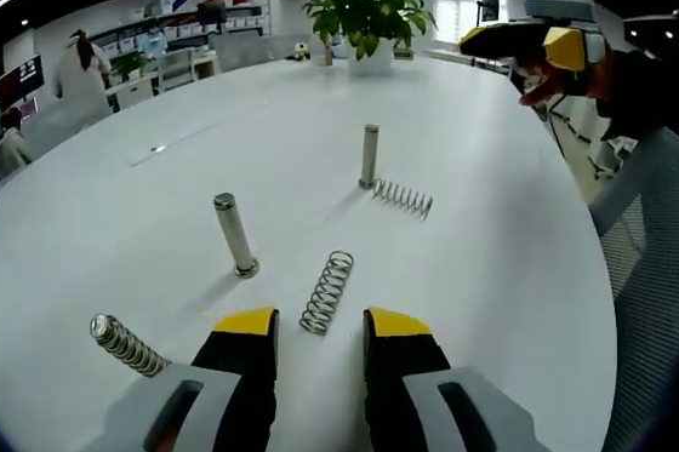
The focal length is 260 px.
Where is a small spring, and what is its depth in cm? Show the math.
Location: (393, 193)
Opposite edges: (375, 185), (430, 208)
Size in pixels = √((430 - 375)² + (208 - 185)²) = 60 px
True size ≈ 5.4 cm
Distance from the camera = focal length · true size / size in pixels = 260 · 5.4 / 60 = 23.4 cm
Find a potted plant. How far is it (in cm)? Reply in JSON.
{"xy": [376, 17], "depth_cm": 58.6}
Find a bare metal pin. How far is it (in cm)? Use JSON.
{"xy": [247, 267], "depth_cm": 15.3}
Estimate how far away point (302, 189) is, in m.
0.234
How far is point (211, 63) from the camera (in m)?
2.583
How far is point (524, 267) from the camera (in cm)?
14.5
